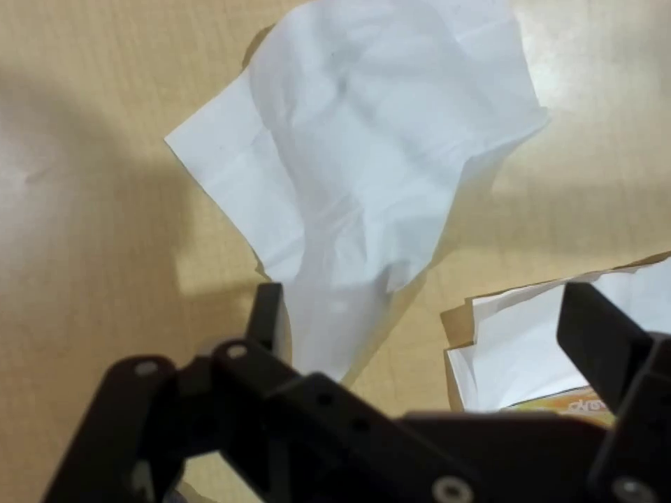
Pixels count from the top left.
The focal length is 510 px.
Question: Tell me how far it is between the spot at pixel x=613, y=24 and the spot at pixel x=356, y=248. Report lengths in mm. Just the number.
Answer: 174

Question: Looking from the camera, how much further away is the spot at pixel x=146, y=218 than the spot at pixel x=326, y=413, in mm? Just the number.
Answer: 172

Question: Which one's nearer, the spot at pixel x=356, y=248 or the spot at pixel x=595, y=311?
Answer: spot at pixel x=595, y=311

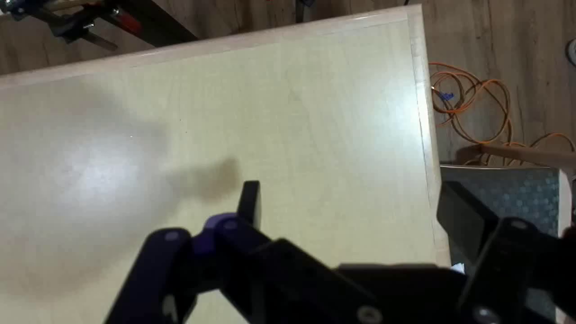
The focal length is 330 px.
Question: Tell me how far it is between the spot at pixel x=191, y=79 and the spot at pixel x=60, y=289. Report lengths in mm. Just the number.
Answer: 384

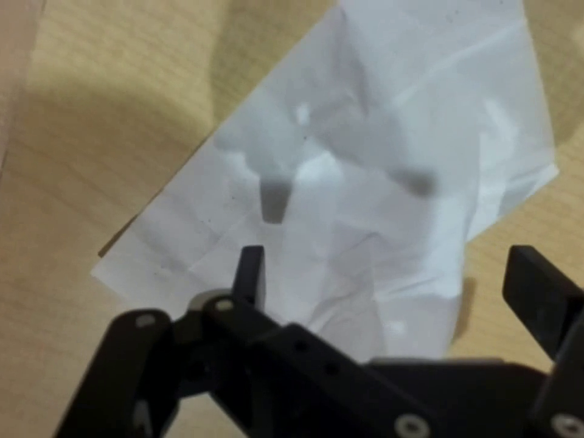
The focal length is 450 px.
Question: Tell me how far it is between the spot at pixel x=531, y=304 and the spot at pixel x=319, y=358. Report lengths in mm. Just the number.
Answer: 87

